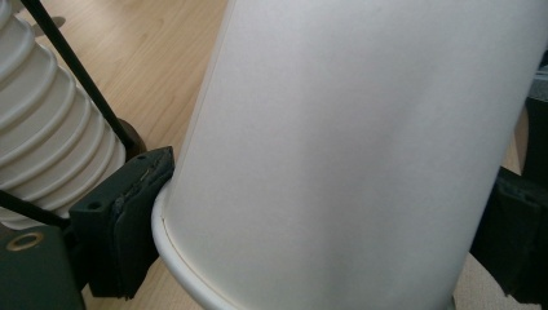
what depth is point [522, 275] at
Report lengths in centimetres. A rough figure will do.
7 centimetres
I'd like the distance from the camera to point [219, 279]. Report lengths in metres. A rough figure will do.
0.06 metres
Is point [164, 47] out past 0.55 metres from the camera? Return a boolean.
false
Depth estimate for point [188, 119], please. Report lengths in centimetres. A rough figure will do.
23 centimetres
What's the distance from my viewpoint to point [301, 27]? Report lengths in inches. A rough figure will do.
2 inches
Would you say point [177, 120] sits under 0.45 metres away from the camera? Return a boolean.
true
